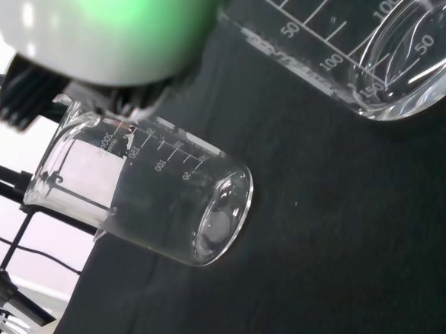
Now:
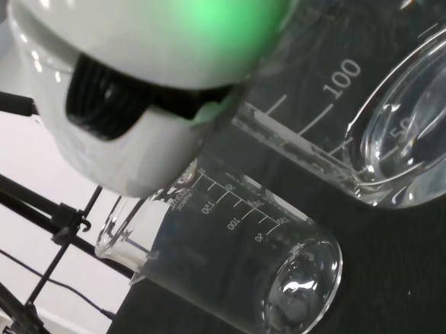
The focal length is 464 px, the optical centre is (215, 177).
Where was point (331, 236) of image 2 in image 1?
[244, 166]
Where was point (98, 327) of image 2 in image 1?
hidden
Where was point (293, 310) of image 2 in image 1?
[215, 235]
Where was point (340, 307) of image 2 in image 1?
[249, 225]
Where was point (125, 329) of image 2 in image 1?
[91, 280]
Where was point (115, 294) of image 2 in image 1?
hidden
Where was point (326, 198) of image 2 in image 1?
[246, 136]
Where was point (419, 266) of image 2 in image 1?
[304, 181]
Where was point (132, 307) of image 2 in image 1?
[96, 260]
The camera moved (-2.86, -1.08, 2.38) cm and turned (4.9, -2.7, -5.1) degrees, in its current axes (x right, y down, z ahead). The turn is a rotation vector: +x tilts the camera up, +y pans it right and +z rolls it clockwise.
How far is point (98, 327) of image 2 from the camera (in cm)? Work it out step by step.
Same point in image 1: hidden, so can't triangulate
Depth by eye ≈ 240.3 cm
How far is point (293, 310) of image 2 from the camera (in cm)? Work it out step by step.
Same point in image 1: (215, 235)
Lens distortion: small
With the camera's turn undone = (215, 235) rotated by (-4.9, 2.7, 5.1) degrees = (230, 277)
Shift in x = 230 − 293 = -63 px
Pixels from centre = 230 − 215 = 15 px
Depth = (focal length × move right − pixels from centre × move ahead) / shift = (464 × (-2.86) − 15 × 2.38) / (-63) = (-1327.04 − 35.7) / (-63) = -1362.74 / (-63) = 21.6 cm
